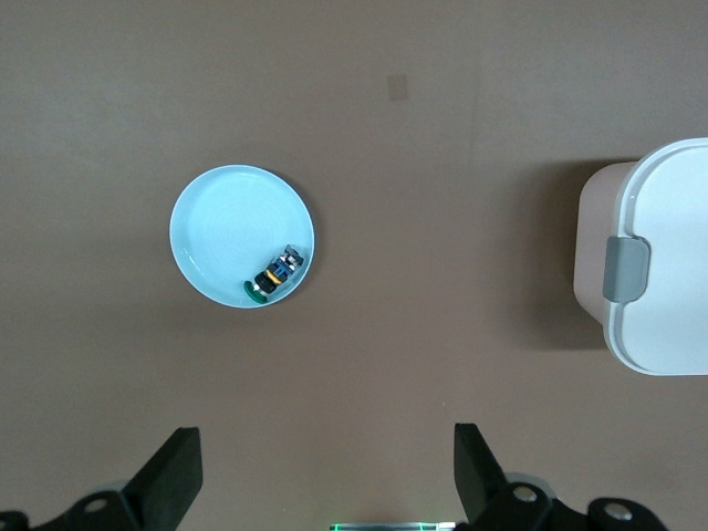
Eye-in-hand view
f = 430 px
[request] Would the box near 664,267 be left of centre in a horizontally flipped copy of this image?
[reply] yes
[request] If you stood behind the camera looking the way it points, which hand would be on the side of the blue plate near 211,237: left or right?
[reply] left
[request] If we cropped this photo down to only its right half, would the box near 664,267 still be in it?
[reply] yes
